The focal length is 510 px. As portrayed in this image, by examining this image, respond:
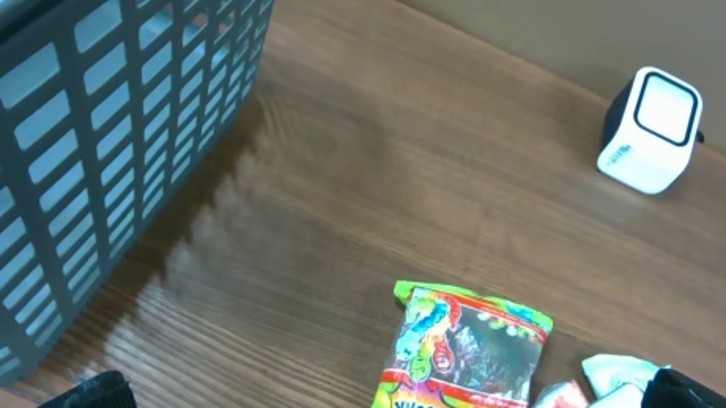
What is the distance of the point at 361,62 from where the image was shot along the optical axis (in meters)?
0.604

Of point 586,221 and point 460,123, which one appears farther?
point 460,123

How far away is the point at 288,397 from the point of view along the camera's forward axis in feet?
1.211

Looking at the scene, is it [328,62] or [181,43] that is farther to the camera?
[328,62]

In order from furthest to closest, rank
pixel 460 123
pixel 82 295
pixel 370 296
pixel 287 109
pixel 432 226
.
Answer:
pixel 460 123 → pixel 287 109 → pixel 432 226 → pixel 370 296 → pixel 82 295

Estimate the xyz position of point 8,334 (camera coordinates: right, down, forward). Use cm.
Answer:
(-18.4, 6.8, 27.3)

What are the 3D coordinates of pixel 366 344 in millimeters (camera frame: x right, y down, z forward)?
(3, 112, 406)

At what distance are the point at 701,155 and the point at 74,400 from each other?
0.782 metres

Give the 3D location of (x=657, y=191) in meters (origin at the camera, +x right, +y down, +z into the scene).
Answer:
(0.348, -0.015, 0.584)

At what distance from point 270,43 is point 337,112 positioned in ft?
0.394

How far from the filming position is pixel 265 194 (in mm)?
466

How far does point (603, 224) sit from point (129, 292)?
0.469 metres

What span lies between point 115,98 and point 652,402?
0.243 meters

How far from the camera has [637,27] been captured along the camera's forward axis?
61.2 centimetres

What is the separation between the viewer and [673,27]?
59.7cm

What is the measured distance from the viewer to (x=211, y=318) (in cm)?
38.9

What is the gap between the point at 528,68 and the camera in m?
0.683

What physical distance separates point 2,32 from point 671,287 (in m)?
0.580

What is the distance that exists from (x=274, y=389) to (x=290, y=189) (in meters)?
0.181

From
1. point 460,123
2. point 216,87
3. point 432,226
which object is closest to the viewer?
point 216,87

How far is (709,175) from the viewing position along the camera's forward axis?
0.647 m

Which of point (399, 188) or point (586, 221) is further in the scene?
point (586, 221)

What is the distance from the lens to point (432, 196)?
512mm
